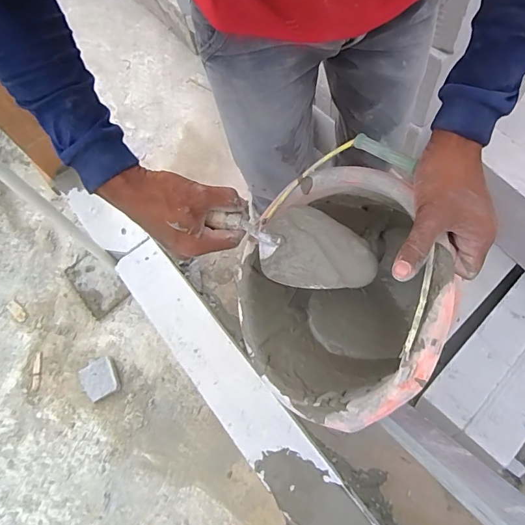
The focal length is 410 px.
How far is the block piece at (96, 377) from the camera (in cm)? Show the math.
Edges: (81, 387), (116, 369)
Real size ≈ 10.5 cm
Size in pixels = √((116 − 81)² + (387 − 369)²) = 39 px
Distance from the camera = focal length × real size ÷ size in pixels = 410 × 10.5 ÷ 39 = 110.4 cm
